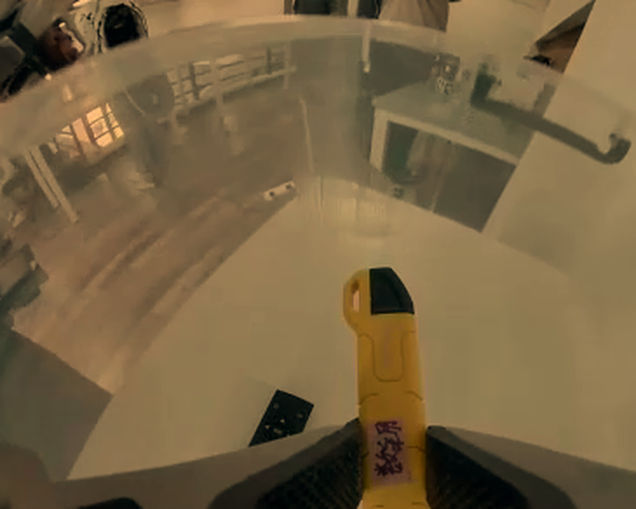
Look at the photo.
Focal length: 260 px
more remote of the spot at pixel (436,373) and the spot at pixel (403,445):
the spot at pixel (436,373)
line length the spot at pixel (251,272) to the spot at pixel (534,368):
40 centimeters
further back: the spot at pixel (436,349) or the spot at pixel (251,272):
the spot at pixel (251,272)
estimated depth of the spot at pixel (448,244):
38 centimeters
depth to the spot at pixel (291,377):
27 centimeters
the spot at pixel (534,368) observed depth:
22 centimeters
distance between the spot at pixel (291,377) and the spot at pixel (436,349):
17 centimeters
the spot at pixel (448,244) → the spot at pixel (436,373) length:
22 centimeters
